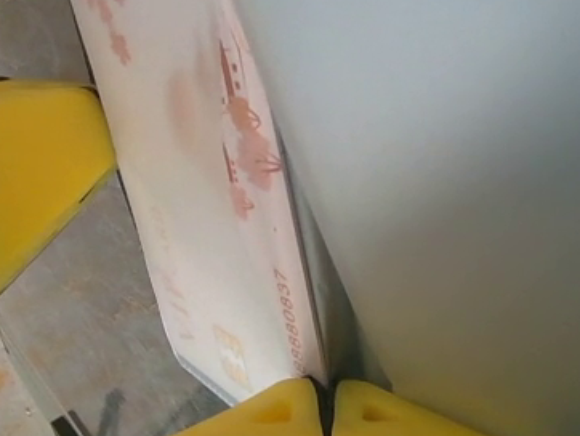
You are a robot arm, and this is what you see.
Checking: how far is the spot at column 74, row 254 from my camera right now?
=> 24.1 centimetres
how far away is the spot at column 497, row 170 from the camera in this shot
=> 6.3 centimetres
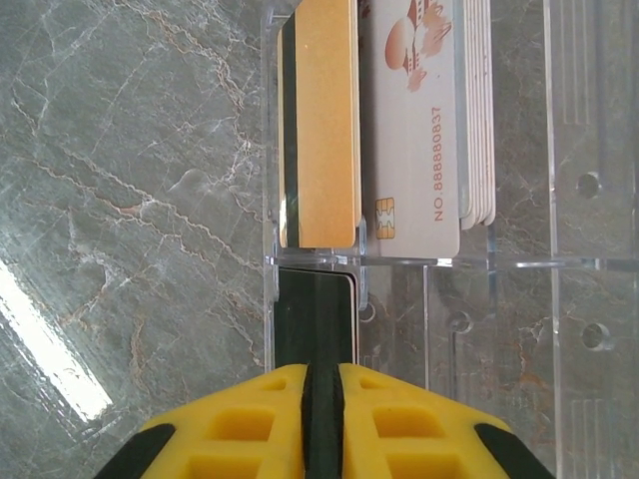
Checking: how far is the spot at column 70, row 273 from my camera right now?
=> 15.1 centimetres
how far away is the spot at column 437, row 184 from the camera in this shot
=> 9.0 centimetres
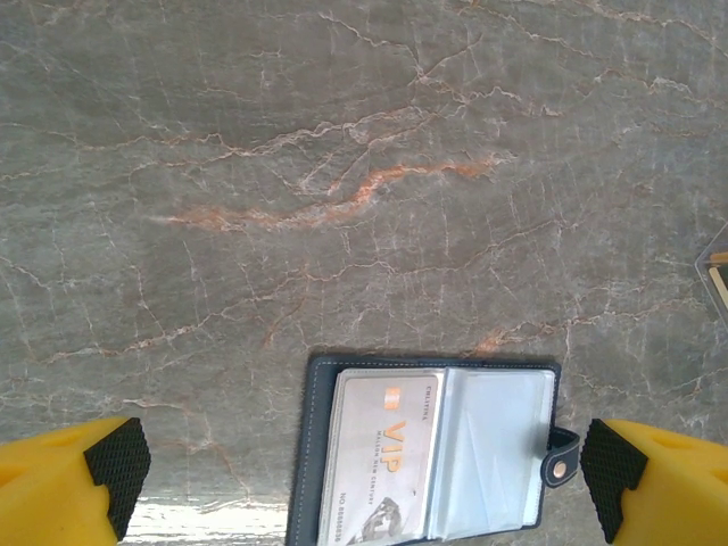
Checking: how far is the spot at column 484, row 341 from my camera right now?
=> 25.5 centimetres
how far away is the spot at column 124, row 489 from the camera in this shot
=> 8.7 centimetres
